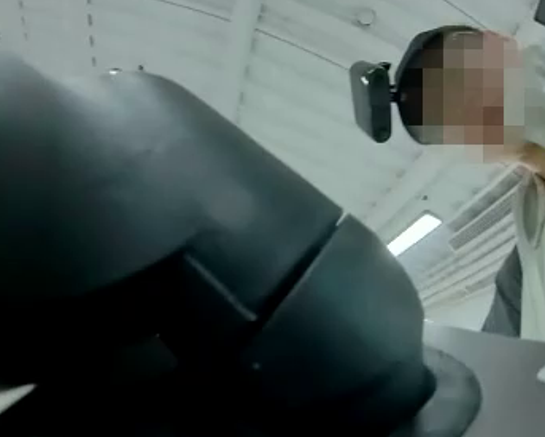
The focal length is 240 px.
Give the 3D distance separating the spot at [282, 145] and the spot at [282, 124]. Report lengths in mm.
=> 218 mm.
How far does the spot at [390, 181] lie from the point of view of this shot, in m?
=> 2.007 m.
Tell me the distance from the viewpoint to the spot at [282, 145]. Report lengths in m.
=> 2.166 m.
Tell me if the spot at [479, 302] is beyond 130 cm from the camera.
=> Yes.
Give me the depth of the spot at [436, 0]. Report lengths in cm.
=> 86.9 cm.
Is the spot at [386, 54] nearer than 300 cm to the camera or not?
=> Yes.
